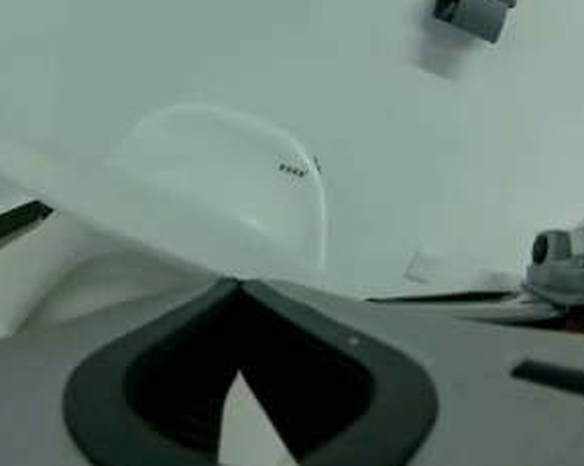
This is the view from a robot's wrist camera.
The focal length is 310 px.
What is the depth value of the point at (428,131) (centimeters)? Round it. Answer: 77 cm.
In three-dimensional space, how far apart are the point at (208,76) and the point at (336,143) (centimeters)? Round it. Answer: 40 cm.
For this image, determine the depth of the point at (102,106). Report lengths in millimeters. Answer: 782 mm.
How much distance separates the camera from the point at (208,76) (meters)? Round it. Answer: 0.74 m.
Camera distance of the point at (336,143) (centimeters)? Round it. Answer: 80 cm.
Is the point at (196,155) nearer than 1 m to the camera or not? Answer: Yes.
